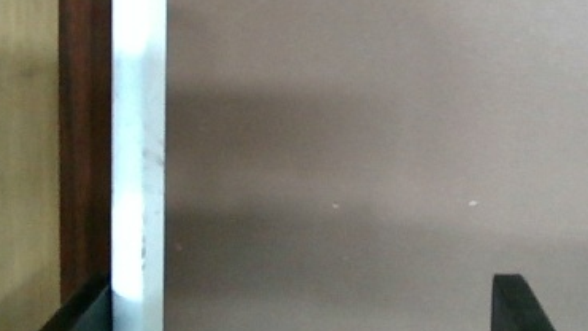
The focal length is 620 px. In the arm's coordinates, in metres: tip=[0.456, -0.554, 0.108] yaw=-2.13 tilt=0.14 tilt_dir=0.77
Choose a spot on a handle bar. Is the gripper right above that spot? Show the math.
Handle bar: at (139, 169)
Spot straight below the gripper: (363, 203)
Offset right in the image: about -0.029 m
Offset up in the image: about 0.046 m
Image right, in the arm's axes = (cos(yaw), sin(yaw)) = (cos(-2.13), sin(-2.13)) = (-0.531, -0.848)
Image up, in the arm's axes = (-sin(yaw), cos(yaw)) = (0.848, -0.531)
Move = offset right * image right + offset up * image up = -0.029 * (-0.531, -0.848) + 0.046 * (0.848, -0.531) = (0.054, 0.000) m
New position = tip + move = (0.456, -0.554) + (0.054, 0.000) = (0.510, -0.554) m
Distance to move = sqrt(0.054^2 + 0.000^2) = 0.054 m
Lined up (within 0.02 m)? 0.054 >= 0.02, so no
